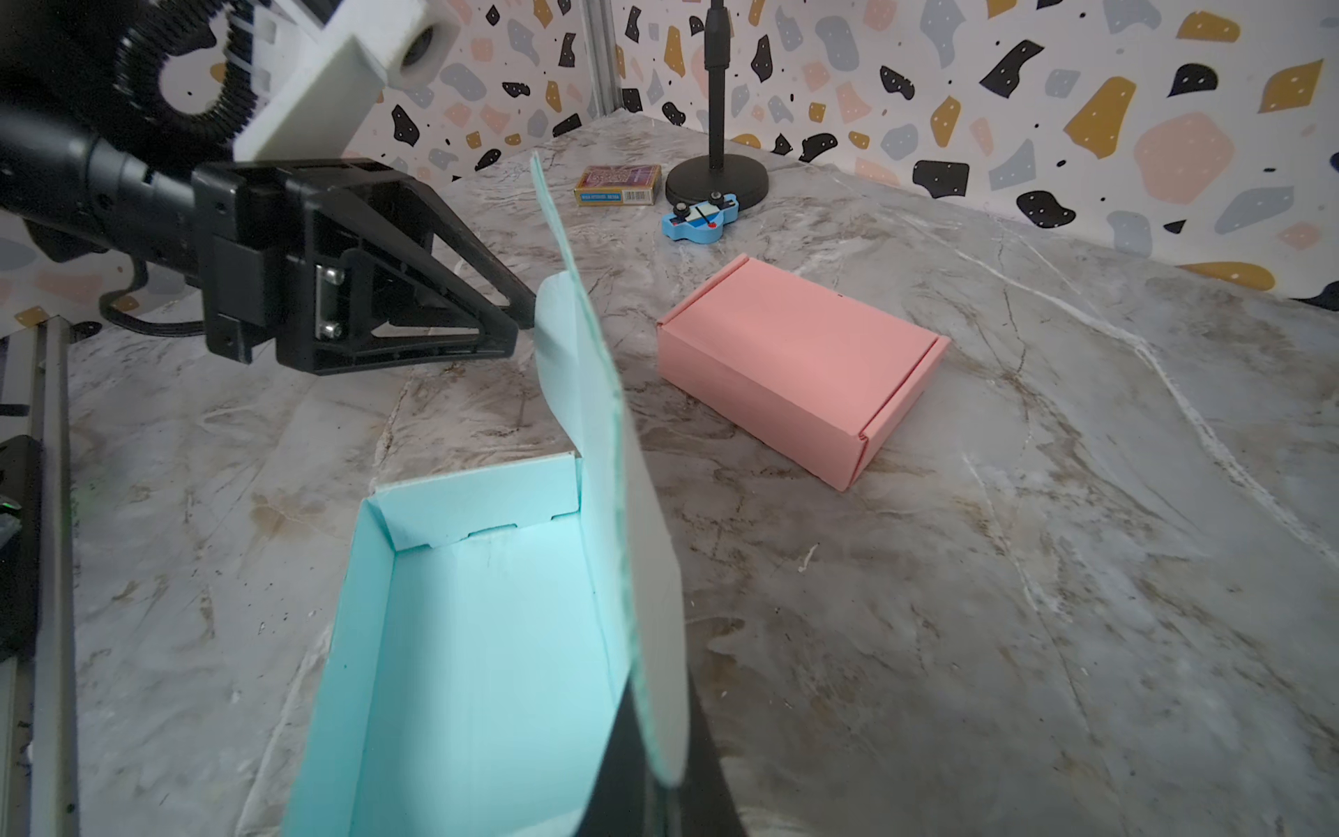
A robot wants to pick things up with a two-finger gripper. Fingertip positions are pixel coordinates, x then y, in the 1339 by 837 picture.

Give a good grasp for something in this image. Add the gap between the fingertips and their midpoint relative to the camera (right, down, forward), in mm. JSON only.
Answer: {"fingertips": [[663, 238], [740, 210]], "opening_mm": 90, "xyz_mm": [45, -178, 471]}

